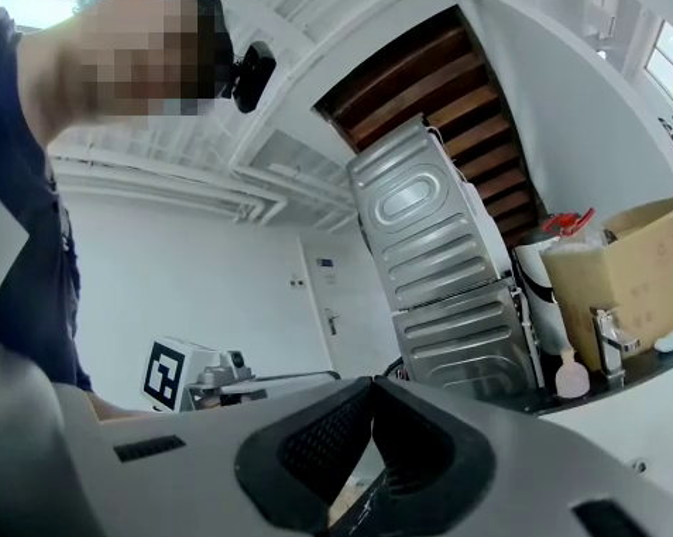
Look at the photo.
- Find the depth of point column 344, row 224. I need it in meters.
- The camera is 2.963 meters from point column 344, row 224.
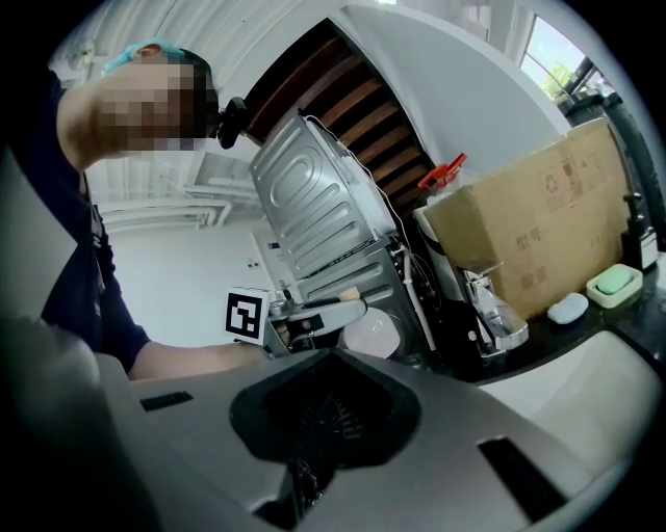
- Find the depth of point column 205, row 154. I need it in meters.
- The camera is 1.057 meters from point column 205, row 154.
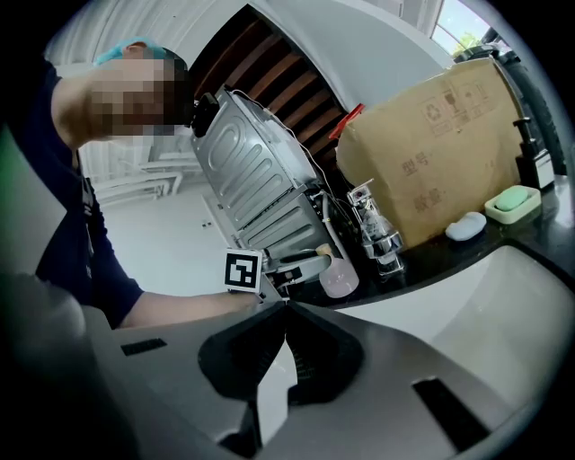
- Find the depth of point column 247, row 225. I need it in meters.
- The camera is 0.756 meters from point column 247, row 225.
